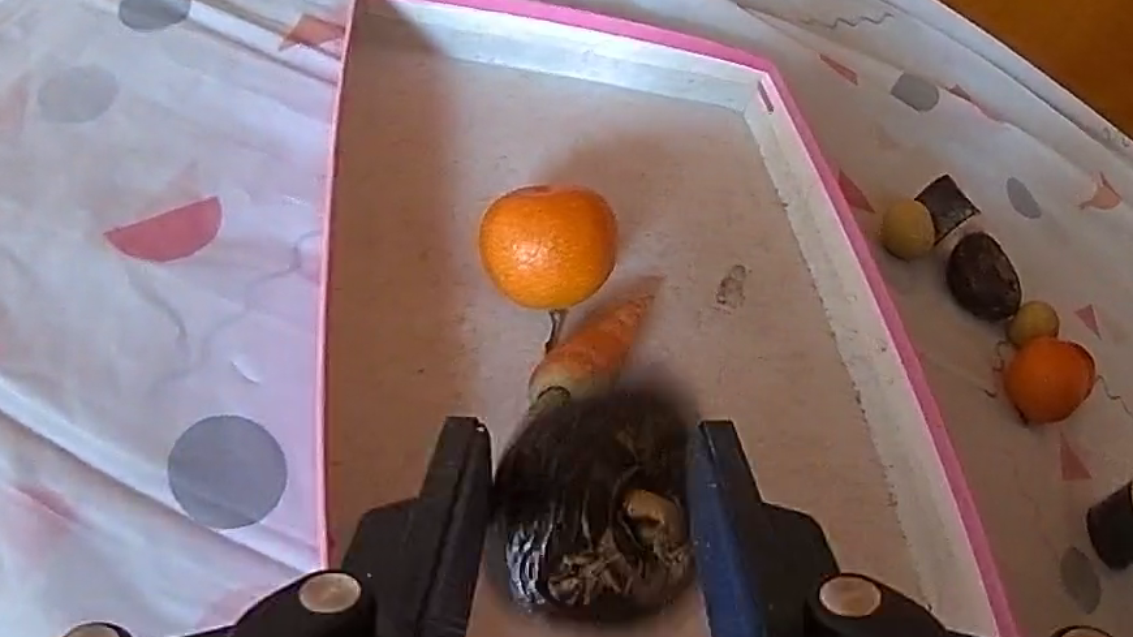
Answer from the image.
Tell me if the orange located at [551, 242] would slide into a 10 cm opening without touching the sides.
(A) Yes
(B) No
(A)
